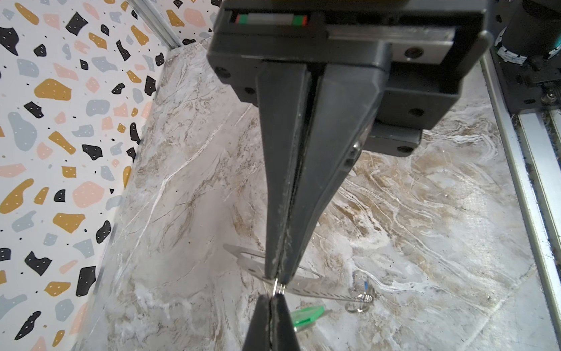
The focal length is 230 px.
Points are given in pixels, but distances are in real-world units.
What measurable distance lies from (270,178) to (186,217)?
0.41 metres

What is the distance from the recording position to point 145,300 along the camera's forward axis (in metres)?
0.41

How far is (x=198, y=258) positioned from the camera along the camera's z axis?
1.313 feet

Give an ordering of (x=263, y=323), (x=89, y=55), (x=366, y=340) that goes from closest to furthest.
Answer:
(x=263, y=323), (x=366, y=340), (x=89, y=55)

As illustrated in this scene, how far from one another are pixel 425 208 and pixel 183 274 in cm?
40.3

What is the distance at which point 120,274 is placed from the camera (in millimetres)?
444

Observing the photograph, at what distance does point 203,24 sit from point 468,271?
81.2 cm

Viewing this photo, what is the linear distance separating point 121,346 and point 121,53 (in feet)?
2.08

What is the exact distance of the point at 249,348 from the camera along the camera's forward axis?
65mm

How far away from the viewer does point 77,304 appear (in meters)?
0.45

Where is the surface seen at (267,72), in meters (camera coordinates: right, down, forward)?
(-0.005, -0.036, 0.086)

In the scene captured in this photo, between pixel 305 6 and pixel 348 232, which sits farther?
pixel 348 232

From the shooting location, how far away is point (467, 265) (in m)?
0.28

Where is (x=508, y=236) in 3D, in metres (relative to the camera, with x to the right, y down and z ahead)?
(0.269, 0.068, 0.282)

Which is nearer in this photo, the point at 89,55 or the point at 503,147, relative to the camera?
the point at 503,147

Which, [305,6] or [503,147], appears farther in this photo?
[503,147]

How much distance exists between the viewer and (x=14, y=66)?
1.269 feet

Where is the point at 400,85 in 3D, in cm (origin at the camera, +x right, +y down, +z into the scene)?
(4.8, -3.4, 9.4)

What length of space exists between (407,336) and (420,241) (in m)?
0.11

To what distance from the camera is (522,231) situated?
279 millimetres

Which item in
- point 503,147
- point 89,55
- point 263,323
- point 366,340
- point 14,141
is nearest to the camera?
point 263,323

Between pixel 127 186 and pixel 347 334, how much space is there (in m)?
0.56

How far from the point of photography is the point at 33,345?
1.240 feet
